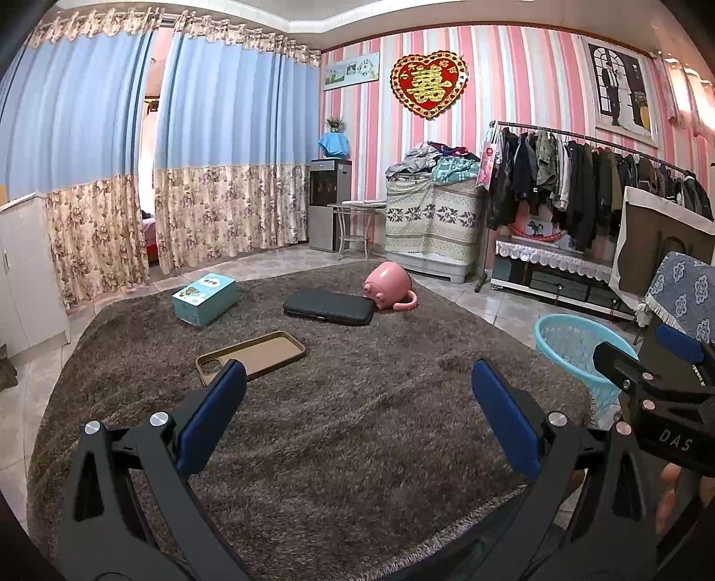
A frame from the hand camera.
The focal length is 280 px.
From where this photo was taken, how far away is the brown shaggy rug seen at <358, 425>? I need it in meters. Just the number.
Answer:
0.25
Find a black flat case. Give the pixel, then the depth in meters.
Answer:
<330, 307>, 0.48m
